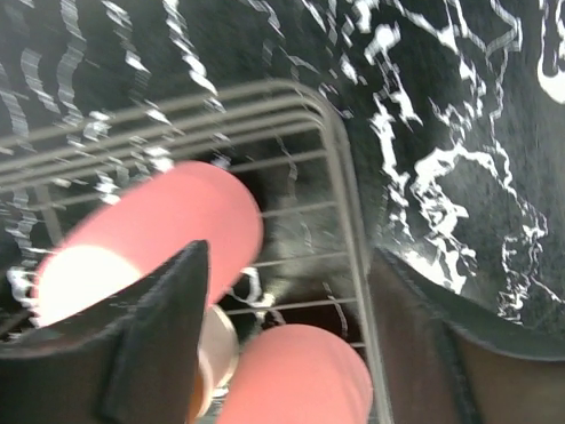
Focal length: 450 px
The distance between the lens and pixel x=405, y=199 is 269mm.
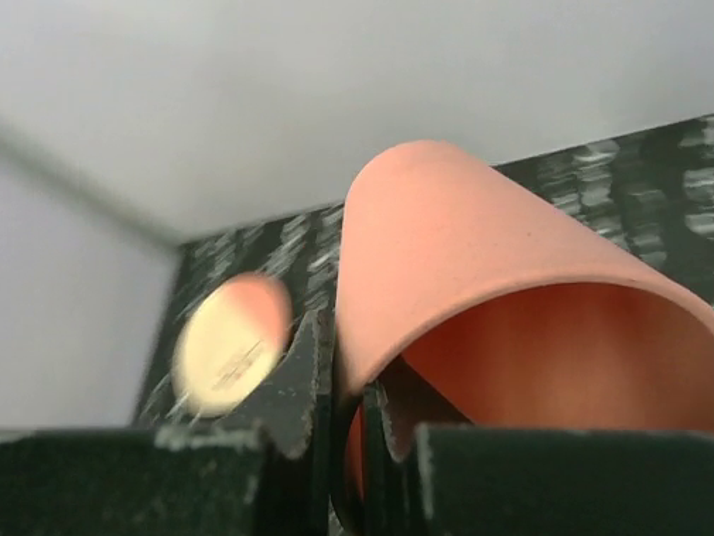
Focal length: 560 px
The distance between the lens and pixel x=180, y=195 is 892mm.
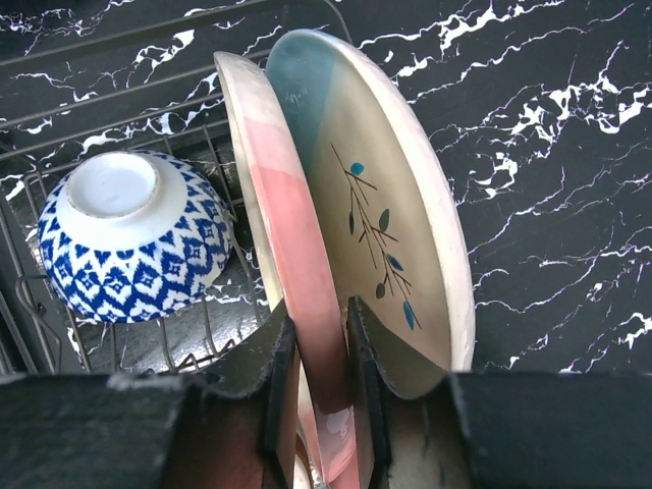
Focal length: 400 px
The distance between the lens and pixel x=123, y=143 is 310mm.
